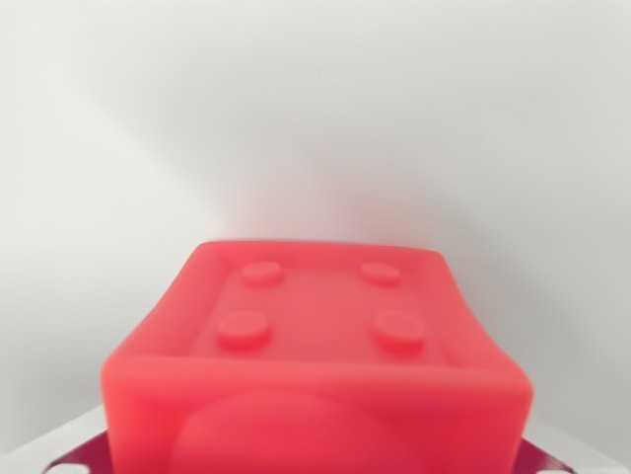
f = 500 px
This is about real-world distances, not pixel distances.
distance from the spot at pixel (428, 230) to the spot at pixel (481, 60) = 37 mm
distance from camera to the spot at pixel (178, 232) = 113 mm
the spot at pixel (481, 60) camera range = 102 mm
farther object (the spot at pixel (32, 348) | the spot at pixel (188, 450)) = the spot at pixel (32, 348)
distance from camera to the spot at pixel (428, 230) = 113 mm
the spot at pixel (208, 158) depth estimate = 108 mm
